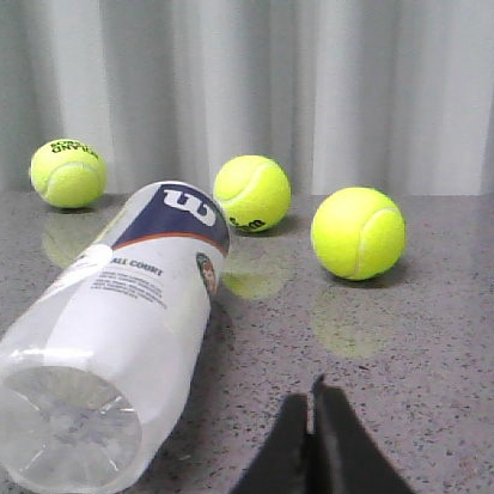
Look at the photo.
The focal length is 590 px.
Input: Tell me the width of the tennis can in the real world. In metres, please. Use a full sentence.
Output: Edge to edge, the tennis can spans 0.071 m.
Input: Quick one: depth of the tennis can (metres)? Use a full sentence.
Output: As far as I can tell, the tennis can is 0.221 m from the camera.
